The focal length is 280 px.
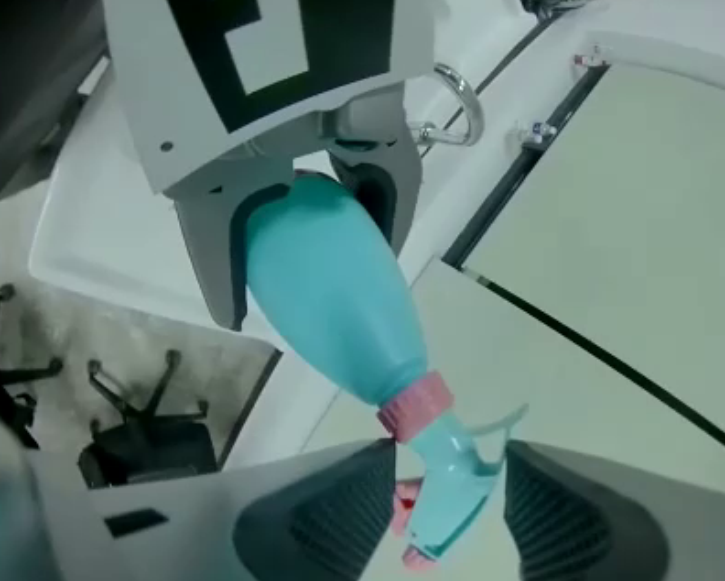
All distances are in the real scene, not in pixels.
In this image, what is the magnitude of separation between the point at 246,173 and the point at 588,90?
6.735ft

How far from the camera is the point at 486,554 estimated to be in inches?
27.02

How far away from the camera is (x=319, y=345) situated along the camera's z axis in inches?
5.35

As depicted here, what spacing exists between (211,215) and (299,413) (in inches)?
58.34

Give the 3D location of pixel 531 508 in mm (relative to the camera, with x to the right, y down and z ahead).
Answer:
(44, 63, 55)

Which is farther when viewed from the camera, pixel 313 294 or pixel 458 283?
pixel 458 283

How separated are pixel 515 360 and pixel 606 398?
1.183ft

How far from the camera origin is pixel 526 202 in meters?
1.10

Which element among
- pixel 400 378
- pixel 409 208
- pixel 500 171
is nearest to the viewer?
pixel 400 378

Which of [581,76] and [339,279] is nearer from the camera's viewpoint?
[339,279]

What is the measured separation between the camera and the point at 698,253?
1.684ft

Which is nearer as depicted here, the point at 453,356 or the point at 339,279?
the point at 339,279

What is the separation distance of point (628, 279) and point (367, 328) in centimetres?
109.8

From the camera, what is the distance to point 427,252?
134.2 centimetres

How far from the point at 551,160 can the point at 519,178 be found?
0.21 m

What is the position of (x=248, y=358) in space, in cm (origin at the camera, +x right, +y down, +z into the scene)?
(-62.4, 35.2, 148.9)

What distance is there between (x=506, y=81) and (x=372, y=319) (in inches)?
62.41

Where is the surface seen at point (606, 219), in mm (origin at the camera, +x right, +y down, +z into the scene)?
(961, -316, 810)

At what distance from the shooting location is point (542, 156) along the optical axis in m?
1.12

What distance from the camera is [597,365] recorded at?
26.88 inches

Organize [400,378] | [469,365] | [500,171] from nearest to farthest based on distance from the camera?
[400,378], [469,365], [500,171]

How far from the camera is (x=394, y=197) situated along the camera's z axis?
0.16 metres

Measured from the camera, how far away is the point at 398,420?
4.58 inches
